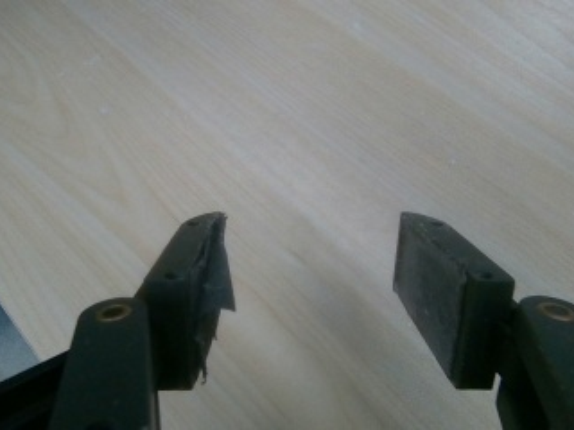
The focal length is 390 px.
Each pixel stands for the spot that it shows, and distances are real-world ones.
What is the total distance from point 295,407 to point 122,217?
0.104m

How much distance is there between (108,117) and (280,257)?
0.107 meters

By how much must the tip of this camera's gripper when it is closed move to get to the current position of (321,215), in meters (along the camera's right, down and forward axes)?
(0.009, -0.006, 0.049)

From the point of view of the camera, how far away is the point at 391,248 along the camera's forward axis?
156 mm

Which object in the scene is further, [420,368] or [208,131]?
[208,131]

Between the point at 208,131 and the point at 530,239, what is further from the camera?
the point at 208,131

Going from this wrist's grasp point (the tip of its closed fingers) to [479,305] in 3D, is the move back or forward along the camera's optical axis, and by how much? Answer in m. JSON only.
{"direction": "back", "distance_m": 0.040}

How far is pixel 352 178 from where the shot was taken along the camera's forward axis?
0.543ft

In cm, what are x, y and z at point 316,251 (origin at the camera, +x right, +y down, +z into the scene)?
(1.2, 1.5, 15.7)

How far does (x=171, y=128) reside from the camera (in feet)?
0.584

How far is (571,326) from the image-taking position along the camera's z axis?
65 millimetres

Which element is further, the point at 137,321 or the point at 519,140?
the point at 519,140

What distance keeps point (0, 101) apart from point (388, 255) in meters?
0.199

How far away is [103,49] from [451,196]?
0.595 feet

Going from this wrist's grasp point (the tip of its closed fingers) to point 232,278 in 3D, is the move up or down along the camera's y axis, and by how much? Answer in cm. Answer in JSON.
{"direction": "down", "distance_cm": 1.9}

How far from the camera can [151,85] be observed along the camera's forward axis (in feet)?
0.610

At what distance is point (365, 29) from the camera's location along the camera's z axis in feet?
0.619

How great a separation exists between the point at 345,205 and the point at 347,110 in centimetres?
4.5

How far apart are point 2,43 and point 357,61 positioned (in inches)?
7.29

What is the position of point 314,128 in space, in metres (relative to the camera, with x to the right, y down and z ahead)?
(0.012, -0.039, 0.174)

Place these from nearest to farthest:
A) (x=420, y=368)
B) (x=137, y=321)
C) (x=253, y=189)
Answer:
(x=137, y=321) → (x=420, y=368) → (x=253, y=189)

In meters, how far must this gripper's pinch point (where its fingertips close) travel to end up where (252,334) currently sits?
0.056

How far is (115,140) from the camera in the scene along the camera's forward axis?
178 millimetres

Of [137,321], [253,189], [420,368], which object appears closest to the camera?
[137,321]

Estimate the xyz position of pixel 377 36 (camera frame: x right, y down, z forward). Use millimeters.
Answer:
(43, -85, 187)

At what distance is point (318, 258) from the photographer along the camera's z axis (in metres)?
0.156

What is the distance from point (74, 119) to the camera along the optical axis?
0.183 meters
